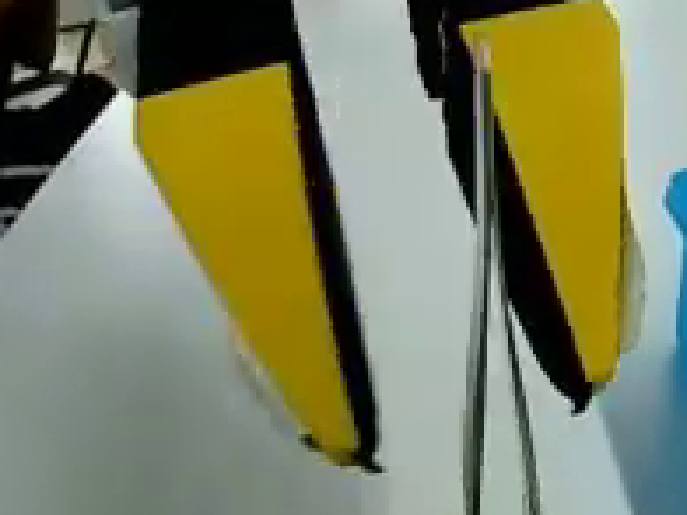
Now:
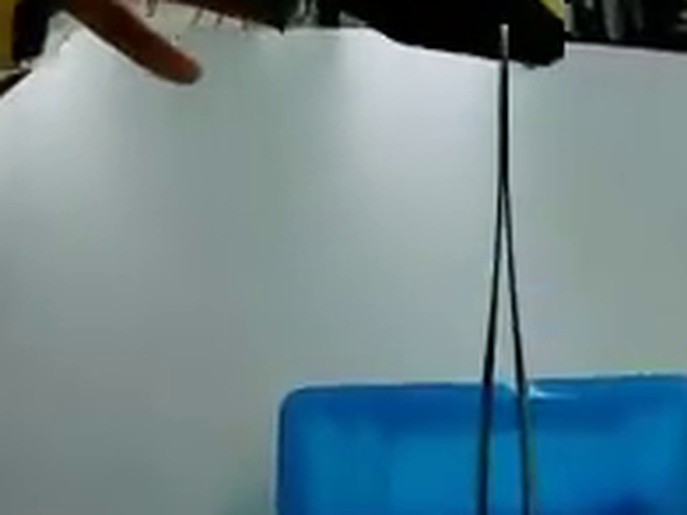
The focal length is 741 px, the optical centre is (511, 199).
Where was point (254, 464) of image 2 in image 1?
hidden
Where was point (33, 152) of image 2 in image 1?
hidden
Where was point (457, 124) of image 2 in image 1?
[637, 15]
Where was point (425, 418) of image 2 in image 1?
out of view
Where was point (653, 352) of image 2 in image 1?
out of view
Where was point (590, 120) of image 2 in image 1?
out of view
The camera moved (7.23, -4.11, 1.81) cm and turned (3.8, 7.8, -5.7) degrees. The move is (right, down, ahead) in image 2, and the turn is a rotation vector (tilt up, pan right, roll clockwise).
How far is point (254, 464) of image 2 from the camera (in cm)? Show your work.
Match in image 1: hidden, so can't triangulate
Depth by eye ≈ 22.3 cm
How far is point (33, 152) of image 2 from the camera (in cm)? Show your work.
Match in image 1: hidden, so can't triangulate
Depth by eye ≈ 40.7 cm
